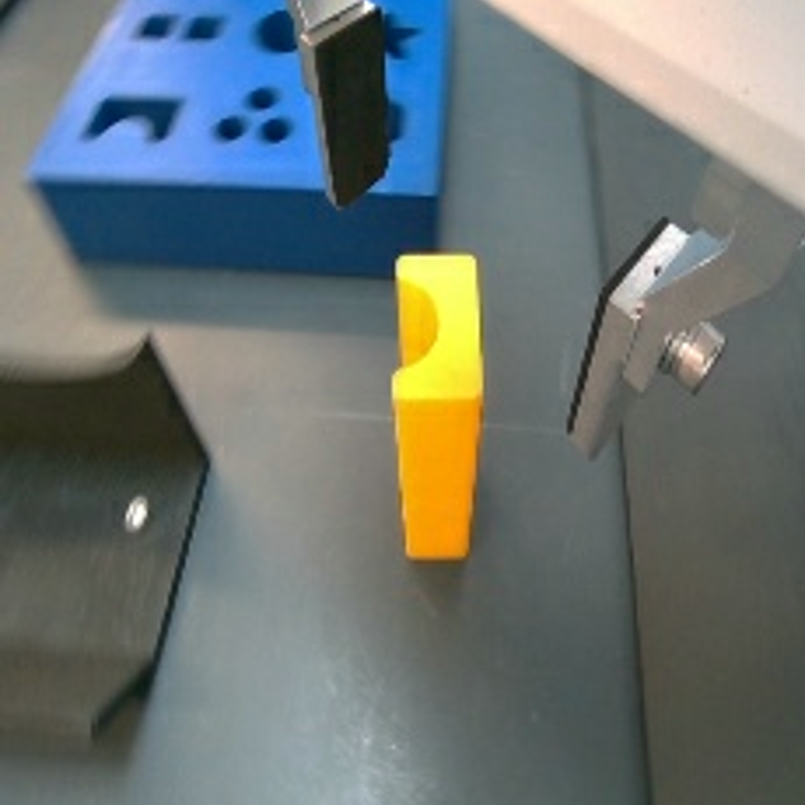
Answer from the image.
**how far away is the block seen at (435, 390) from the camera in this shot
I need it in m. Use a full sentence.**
The block seen at (435, 390) is at a depth of 0.174 metres.

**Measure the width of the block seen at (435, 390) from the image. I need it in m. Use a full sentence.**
To grasp the block seen at (435, 390), the gripper must open about 0.027 metres.

